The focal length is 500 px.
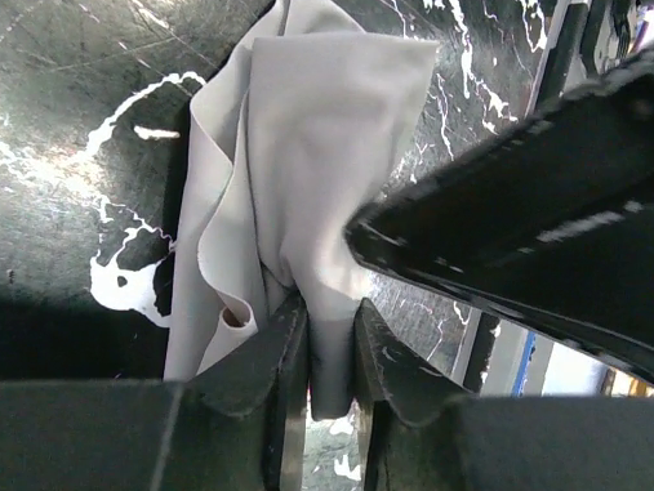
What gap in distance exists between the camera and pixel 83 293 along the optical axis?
0.354 feet

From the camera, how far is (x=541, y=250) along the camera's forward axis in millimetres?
106

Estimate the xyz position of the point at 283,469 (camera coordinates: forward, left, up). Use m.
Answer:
(0.084, 0.007, -0.037)

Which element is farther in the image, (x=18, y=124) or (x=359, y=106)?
(x=359, y=106)

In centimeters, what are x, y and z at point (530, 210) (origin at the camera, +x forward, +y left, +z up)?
(10.2, -4.2, 0.7)

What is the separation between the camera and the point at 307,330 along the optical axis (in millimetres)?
132

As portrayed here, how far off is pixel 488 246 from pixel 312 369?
5.6 cm

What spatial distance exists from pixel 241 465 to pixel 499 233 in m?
0.08

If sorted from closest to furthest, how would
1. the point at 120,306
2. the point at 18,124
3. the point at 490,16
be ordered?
the point at 18,124
the point at 120,306
the point at 490,16

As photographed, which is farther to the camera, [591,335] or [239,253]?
[239,253]

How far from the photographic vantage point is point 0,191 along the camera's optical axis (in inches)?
3.67

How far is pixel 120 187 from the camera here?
0.11m

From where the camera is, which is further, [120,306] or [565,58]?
[565,58]

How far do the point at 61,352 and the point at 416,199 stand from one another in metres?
0.08

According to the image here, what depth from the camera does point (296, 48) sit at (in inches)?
4.84

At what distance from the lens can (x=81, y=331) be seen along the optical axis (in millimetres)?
109

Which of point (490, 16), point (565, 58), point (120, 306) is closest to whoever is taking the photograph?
point (120, 306)

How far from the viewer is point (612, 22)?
0.35 meters

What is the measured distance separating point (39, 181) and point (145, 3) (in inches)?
1.73

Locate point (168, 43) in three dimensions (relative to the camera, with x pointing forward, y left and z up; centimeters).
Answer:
(11.3, 3.6, 4.6)

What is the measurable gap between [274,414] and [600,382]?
22.33 inches

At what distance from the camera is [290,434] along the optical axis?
0.335 ft

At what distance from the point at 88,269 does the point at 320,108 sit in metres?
0.06
